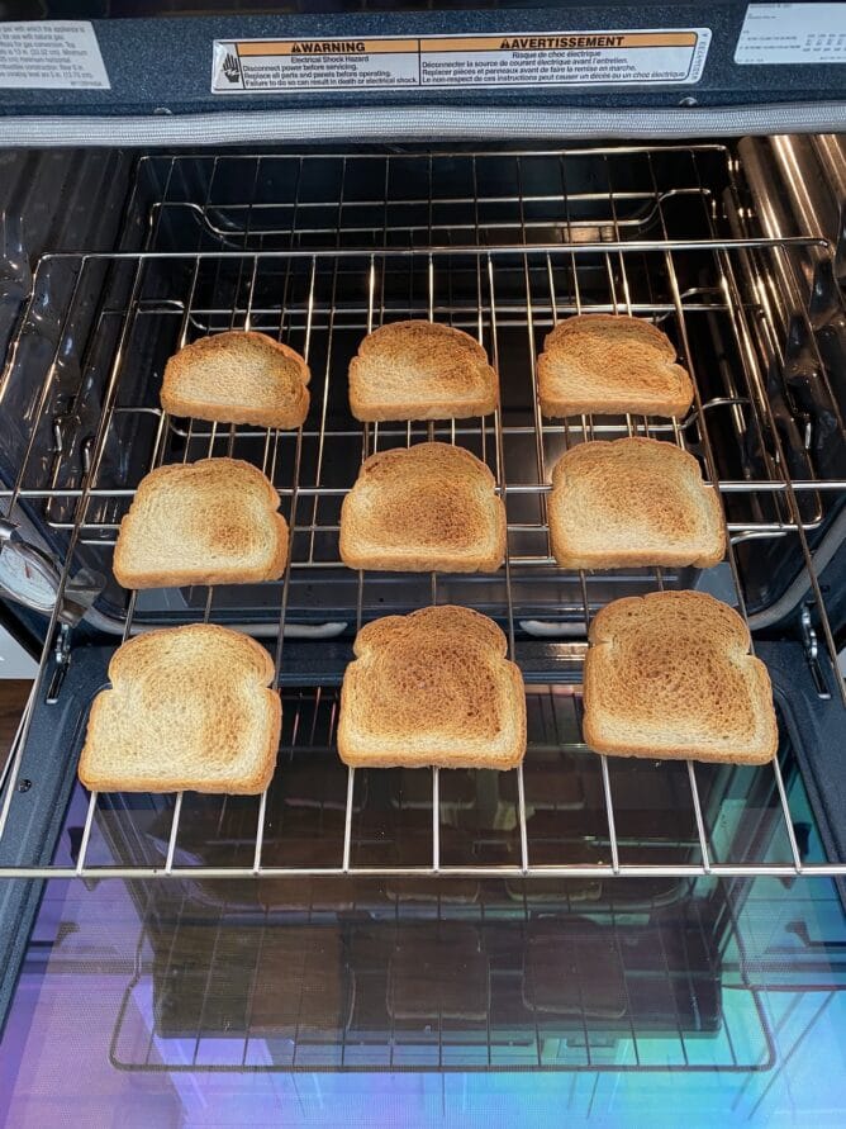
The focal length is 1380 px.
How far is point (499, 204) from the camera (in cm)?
100.0
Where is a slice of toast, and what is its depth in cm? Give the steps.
Location: (185, 715)
Edge pixels: (81, 755), (271, 689)
Size in the image = √((271 - 81)² + (755 - 689)²) = 201 px
Physical size ≈ 11.3 cm
Distance = focal length · physical size / size in the image = 1380 · 11.3 / 201 = 77.6 cm
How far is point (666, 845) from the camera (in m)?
0.831
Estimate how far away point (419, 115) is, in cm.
60.4
